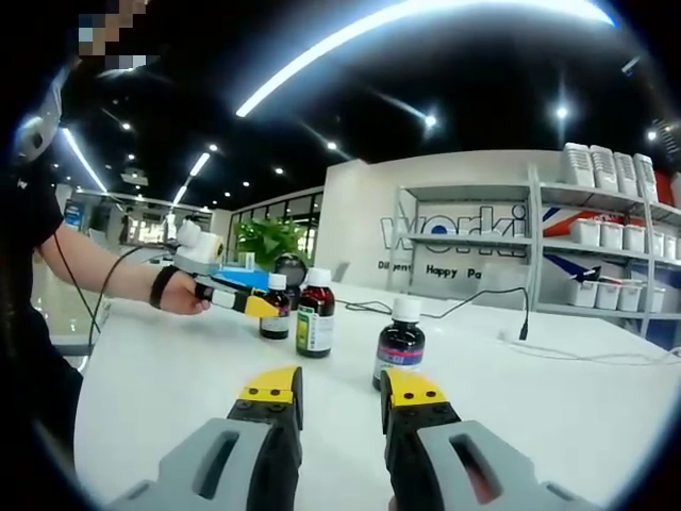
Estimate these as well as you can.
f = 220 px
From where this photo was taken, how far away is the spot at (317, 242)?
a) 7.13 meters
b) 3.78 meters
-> b)
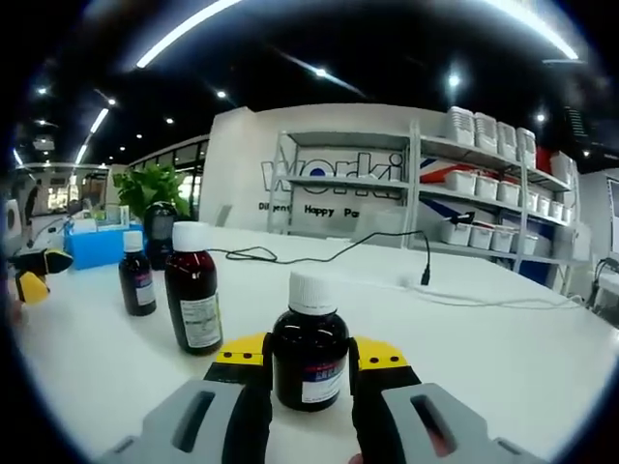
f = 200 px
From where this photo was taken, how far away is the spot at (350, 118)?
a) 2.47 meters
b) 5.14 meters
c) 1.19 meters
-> a)
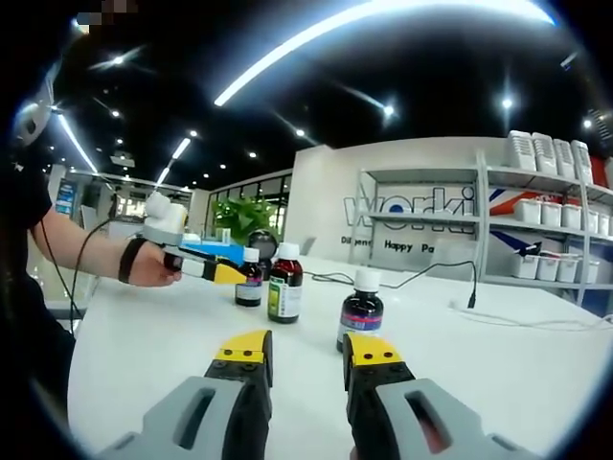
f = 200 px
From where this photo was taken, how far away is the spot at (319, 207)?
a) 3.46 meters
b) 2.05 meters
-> a)
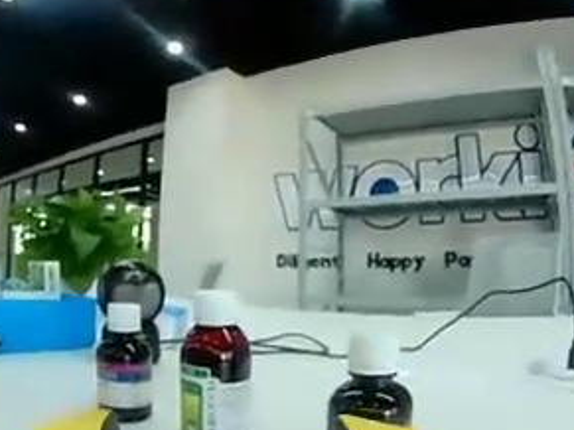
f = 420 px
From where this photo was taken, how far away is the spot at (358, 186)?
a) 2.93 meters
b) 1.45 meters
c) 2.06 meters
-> a)
